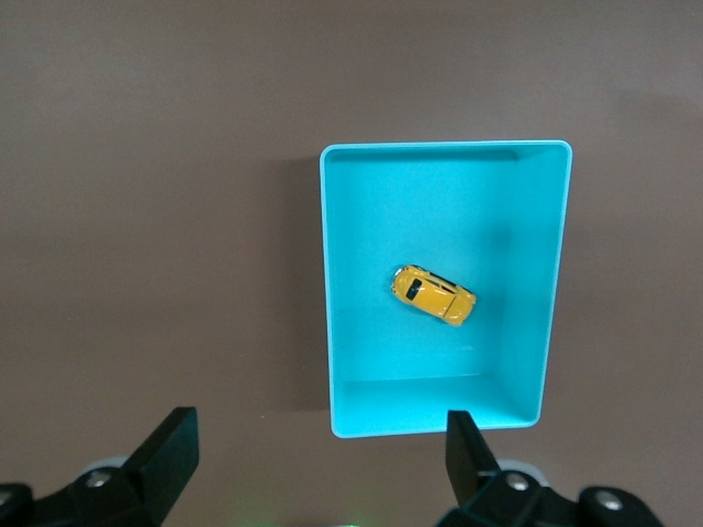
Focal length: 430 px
I'd like the distance from the camera to the car at 434,294.
(1) 51.2 cm
(2) 26.7 cm
(3) 98.0 cm
(4) 187.5 cm
=> (1)
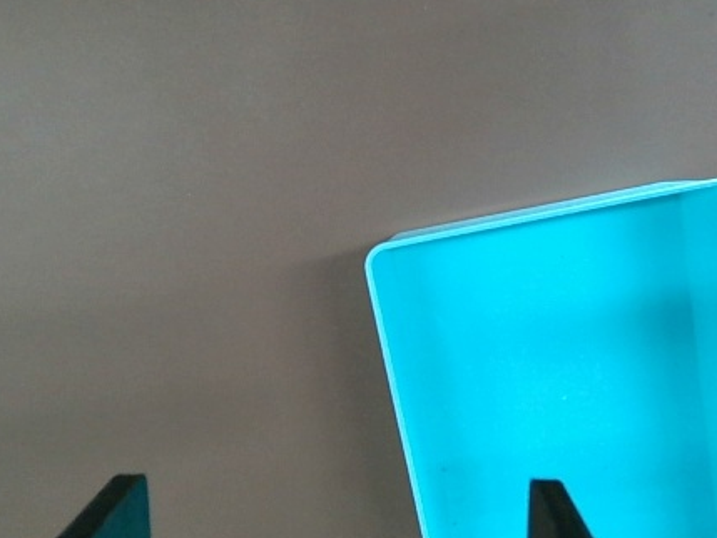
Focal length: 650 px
I'd like the distance from the camera to point 697,365.
(1) 14.0 cm
(2) 49.4 cm
(3) 26.3 cm
=> (2)
